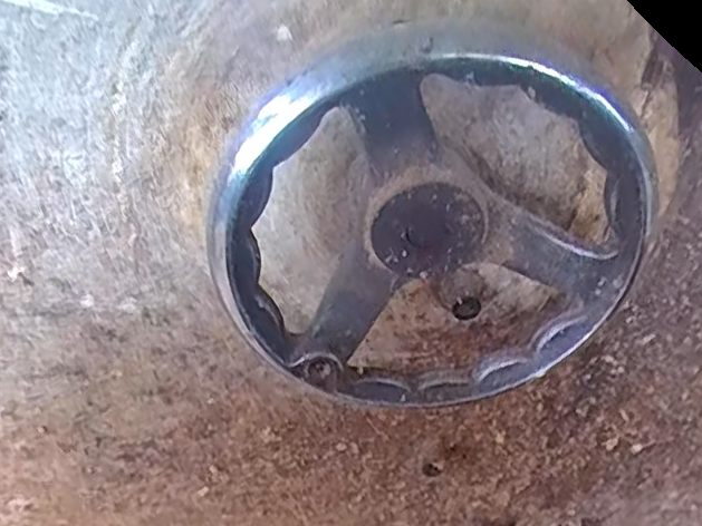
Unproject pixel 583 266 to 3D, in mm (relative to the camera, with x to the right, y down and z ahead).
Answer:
(91, 2, 254)

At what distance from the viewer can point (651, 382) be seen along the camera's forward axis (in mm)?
364

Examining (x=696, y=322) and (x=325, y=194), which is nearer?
(x=325, y=194)

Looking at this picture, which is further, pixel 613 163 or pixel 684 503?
pixel 684 503

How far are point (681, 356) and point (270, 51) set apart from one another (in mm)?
268

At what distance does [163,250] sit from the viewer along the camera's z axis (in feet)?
1.001

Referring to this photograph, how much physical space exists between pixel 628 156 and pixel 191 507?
33.8 centimetres

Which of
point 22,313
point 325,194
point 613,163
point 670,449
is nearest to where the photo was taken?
point 613,163

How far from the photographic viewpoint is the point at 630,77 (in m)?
0.261

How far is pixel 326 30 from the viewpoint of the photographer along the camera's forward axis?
246 millimetres

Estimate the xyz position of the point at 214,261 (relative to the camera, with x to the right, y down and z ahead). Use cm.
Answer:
(-5.0, -0.1, 23.8)

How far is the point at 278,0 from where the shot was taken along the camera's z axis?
9.30 inches

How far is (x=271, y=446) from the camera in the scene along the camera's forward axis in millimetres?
387

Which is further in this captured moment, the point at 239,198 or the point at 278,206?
the point at 278,206

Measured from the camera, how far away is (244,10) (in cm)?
23.7

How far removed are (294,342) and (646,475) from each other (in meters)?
0.272

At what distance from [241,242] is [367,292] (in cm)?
6.5

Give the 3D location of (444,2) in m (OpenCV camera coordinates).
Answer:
(0.035, -0.096, 0.240)

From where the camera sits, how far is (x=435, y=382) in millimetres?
288

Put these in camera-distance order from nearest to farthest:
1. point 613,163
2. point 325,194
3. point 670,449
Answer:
point 613,163 → point 325,194 → point 670,449

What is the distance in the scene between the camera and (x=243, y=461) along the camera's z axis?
0.395m

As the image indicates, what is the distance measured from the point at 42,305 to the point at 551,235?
24.4cm

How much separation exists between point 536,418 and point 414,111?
229mm
